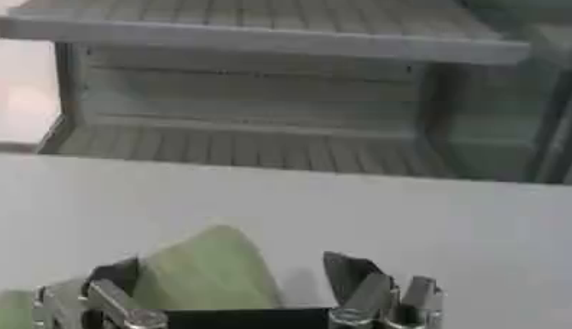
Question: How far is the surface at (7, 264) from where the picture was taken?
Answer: Approximately 20.6 centimetres

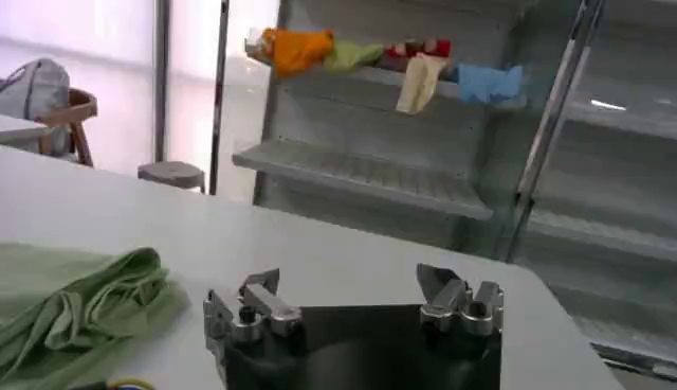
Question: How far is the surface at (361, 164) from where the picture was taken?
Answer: Approximately 138.6 centimetres

